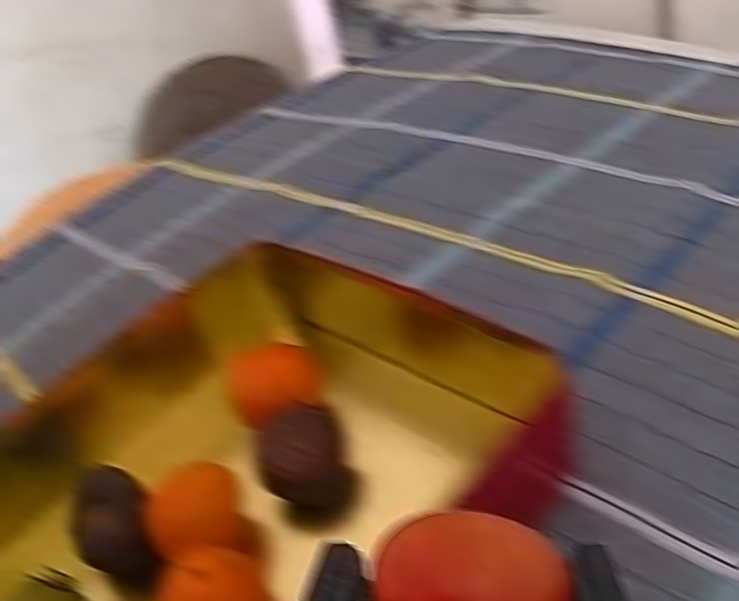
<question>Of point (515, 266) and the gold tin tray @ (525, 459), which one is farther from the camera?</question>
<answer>point (515, 266)</answer>
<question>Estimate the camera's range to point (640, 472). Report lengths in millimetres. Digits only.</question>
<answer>232</answer>
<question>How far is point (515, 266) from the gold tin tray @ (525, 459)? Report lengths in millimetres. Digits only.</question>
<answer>161</answer>
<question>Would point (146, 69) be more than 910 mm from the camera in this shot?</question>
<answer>Yes.</answer>
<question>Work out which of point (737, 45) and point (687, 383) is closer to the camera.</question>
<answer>point (687, 383)</answer>
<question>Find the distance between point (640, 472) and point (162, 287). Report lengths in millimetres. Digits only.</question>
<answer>300</answer>
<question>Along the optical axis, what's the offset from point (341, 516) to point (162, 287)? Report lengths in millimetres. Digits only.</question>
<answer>170</answer>
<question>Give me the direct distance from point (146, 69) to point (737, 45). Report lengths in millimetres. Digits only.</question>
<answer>1347</answer>
